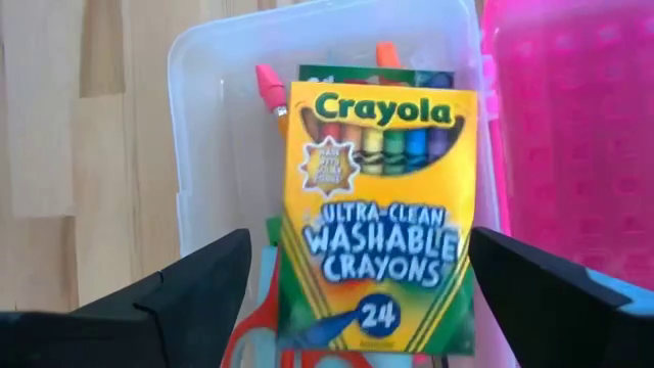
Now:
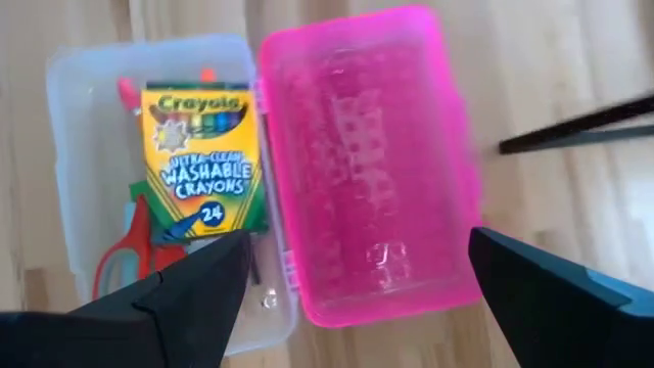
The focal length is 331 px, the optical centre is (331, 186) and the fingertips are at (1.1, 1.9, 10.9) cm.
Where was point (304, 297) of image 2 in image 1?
out of view
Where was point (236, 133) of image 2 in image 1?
[439, 171]
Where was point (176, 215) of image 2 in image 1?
[319, 308]
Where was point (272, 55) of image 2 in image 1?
[497, 12]
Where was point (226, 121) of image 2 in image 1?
[424, 146]
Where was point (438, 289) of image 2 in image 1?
out of view
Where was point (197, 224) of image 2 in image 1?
[351, 330]
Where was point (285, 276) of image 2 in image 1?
out of view
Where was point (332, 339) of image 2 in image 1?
out of view
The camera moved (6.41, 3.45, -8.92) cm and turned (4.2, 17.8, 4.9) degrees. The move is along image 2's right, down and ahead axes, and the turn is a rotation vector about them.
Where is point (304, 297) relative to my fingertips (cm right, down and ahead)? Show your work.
In image 1: out of view, so can't triangulate
Depth by eye ≈ 23.3 cm
Right of the camera = (x - centre x) · depth / focal length = (304 - 331) · 23.3 / 331 = -1.9 cm
Down from the camera = (y - centre y) · depth / focal length = (297 - 186) · 23.3 / 331 = 7.8 cm
Offset = (right, down, depth) - fingertips = (-1.9, 7.8, 23.3) - (1.1, 1.9, 10.9) = (-3.0, 5.9, 12.4) cm
Between the fingers? no
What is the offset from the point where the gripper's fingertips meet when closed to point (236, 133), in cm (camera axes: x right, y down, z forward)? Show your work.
In image 1: (439, 171)
Lens distortion: small
Without the rotation = (439, 171) rotated by (-4.2, -17.8, -4.9) degrees = (332, 191)
Disparity in x = 332 - 236 = 96 px
Pixels from centre = 332 - 331 = 1 px
Depth = (focal length · move right - pixels from centre · move ahead) / disparity = (331 · 6.41 - 1 · (-8.92)) / 96 = (2121.71 - (-8.92)) / 96 = 2130.63 / 96 = 22.2 cm
Right of the camera = (x - centre x) · depth / focal length = (236 - 331) · 22.2 / 331 = -6.4 cm
Down from the camera = (y - centre y) · depth / focal length = (133 - 186) · 22.2 / 331 = -3.6 cm
Offset = (right, down, depth) - fingertips = (-6.4, -3.6, 22.2) - (1.1, 1.9, 10.9) = (-7.5, -5.5, 11.3) cm
Between the fingers? no
